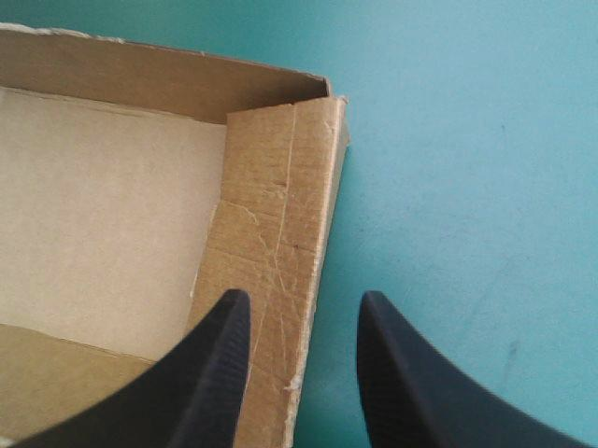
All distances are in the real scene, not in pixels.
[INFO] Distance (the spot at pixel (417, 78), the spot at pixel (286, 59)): 94 millimeters
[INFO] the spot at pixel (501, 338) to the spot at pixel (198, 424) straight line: 271 millimeters
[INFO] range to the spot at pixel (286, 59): 334 millimeters
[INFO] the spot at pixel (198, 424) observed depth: 68 millimeters
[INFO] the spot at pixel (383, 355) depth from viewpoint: 92 millimeters
